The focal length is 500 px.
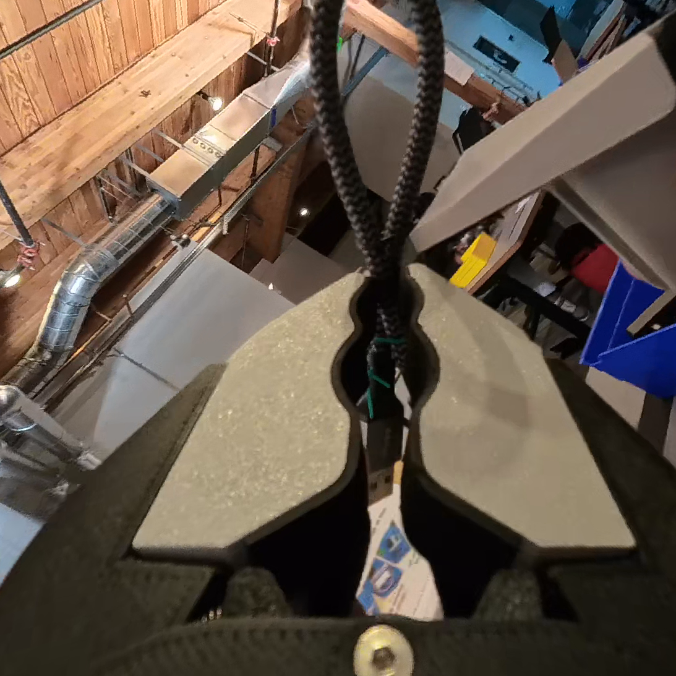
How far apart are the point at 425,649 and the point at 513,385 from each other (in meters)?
0.047

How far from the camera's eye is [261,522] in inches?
2.68

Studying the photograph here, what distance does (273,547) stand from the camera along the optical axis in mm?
67

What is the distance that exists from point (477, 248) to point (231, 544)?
2754 millimetres

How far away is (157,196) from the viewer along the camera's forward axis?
3.572 m

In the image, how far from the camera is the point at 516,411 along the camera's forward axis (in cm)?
8.0

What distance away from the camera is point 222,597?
0.063m

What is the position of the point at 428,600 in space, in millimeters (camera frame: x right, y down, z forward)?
(76, 210, 403)

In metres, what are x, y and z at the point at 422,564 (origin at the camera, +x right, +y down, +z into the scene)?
(0.076, 0.195, 0.431)

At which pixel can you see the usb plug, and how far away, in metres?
(385, 461), 0.144 metres

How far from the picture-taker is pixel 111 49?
3356mm

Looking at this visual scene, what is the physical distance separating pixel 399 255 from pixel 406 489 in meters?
0.068

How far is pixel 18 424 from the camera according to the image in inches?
123.67

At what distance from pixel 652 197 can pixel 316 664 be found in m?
0.105

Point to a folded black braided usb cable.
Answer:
(327, 81)

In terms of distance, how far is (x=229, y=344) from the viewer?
197.13 inches

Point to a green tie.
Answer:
(380, 379)
